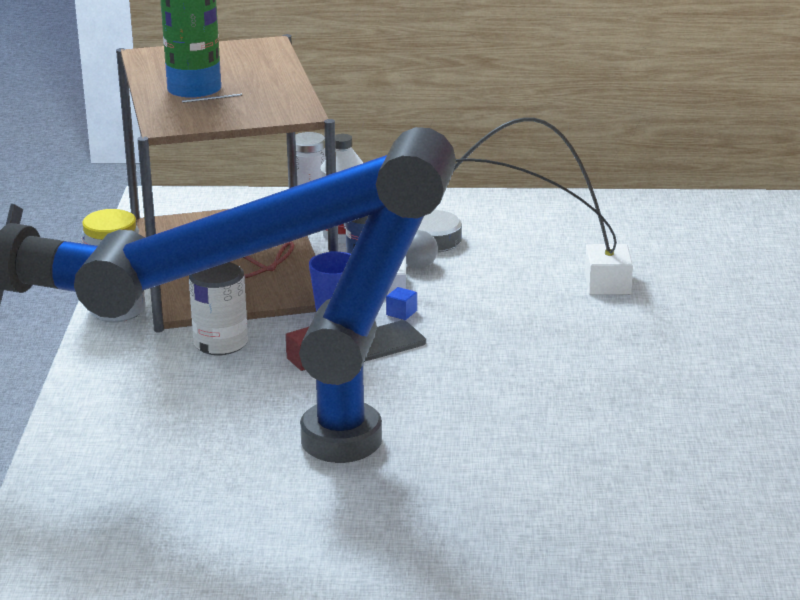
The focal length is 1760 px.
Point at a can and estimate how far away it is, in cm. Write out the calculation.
Location: (219, 309)
Edge pixels: (191, 311), (245, 307)
Apparent size = √((245 − 191)² + (311 − 307)²) = 54 px
Physical size ≈ 7.2 cm
Distance = focal length × physical size / apparent size = 1760 × 7.2 / 54 = 234.7 cm
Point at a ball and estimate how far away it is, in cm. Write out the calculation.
Location: (422, 250)
Edge pixels: (415, 267), (431, 235)
Apparent size = √((431 − 415)² + (267 − 235)²) = 36 px
Physical size ≈ 5.3 cm
Distance = focal length × physical size / apparent size = 1760 × 5.3 / 36 = 259.1 cm
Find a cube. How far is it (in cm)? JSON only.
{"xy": [401, 303], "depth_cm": 245.8}
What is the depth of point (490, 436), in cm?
220.0
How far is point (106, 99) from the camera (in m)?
4.608
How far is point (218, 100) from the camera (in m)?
2.434
